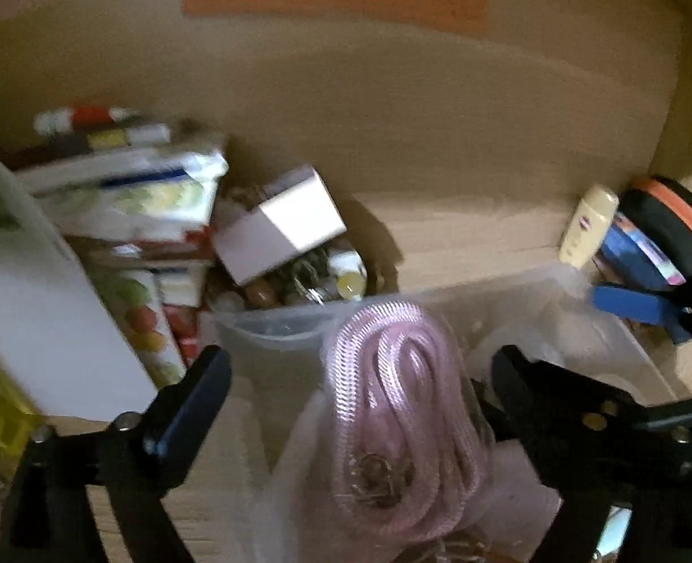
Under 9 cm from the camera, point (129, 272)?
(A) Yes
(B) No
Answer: B
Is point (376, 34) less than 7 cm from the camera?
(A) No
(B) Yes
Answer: A
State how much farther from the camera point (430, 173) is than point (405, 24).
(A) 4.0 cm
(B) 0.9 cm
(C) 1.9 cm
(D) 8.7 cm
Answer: D
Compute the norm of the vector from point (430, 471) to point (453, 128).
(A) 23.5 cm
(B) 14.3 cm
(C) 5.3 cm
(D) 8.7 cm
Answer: A
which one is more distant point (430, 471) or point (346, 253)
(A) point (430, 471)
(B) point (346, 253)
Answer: B
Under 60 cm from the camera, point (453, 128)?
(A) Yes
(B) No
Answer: A
